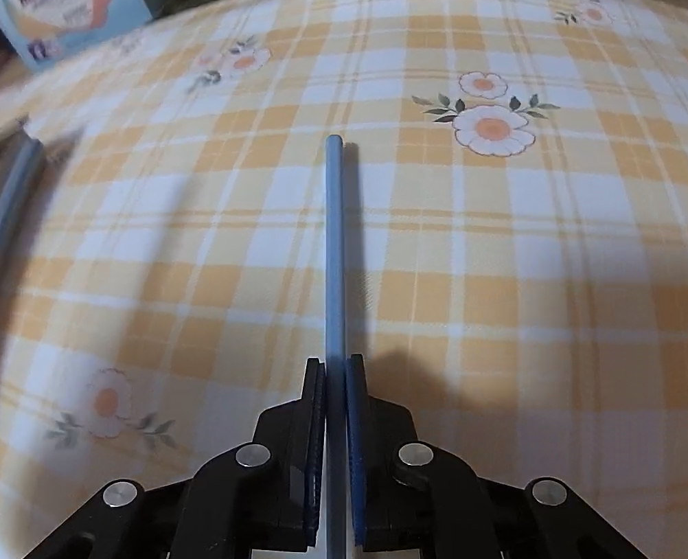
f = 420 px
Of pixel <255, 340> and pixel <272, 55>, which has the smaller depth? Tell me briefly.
Pixel <255, 340> is nearer.
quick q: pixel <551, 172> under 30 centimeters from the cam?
yes
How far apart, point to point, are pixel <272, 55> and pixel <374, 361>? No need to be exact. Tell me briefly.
Close to 22 centimeters.
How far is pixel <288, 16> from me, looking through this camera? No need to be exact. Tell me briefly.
Depth: 29 centimeters.
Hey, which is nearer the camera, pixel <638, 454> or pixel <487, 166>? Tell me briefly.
Closer: pixel <638, 454>
